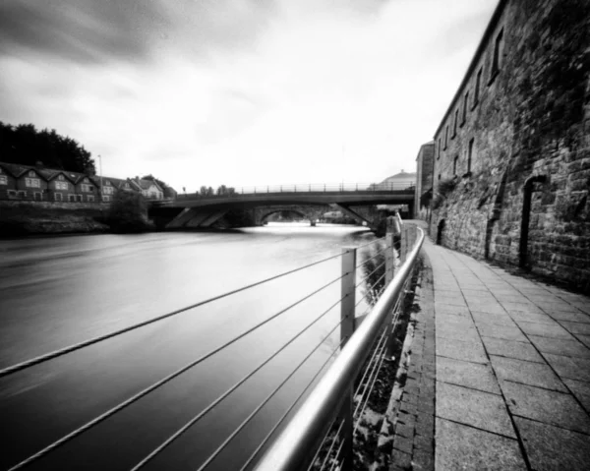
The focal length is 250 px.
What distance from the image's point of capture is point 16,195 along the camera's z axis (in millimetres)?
37344

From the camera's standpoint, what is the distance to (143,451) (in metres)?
3.32

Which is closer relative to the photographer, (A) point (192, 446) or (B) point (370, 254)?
(A) point (192, 446)

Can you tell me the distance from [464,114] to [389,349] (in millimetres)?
12031

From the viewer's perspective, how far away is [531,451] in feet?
4.88

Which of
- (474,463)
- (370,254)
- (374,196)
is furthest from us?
(374,196)

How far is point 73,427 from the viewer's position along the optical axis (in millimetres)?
3734

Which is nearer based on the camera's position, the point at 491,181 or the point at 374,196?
the point at 491,181

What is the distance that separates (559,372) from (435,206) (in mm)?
11556

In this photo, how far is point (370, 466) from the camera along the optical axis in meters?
1.53

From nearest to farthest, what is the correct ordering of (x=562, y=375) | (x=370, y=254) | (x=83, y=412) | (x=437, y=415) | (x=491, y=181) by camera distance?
(x=437, y=415) → (x=562, y=375) → (x=83, y=412) → (x=491, y=181) → (x=370, y=254)

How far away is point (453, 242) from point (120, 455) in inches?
416

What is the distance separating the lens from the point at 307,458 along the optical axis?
72cm

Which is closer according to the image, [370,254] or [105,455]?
[105,455]

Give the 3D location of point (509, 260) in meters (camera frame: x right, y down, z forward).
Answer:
(5.00, 0.57, 5.90)

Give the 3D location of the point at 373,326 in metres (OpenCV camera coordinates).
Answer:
(0.35, 0.40, 1.12)

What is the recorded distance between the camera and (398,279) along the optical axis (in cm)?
174

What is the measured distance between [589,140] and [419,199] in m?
18.7

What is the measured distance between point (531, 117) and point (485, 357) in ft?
19.3

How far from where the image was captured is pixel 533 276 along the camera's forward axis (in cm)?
496

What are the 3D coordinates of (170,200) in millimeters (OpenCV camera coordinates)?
(-17543, -4992, 35750)

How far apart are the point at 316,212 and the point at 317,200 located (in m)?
13.6

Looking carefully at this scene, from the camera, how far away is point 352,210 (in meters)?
28.0
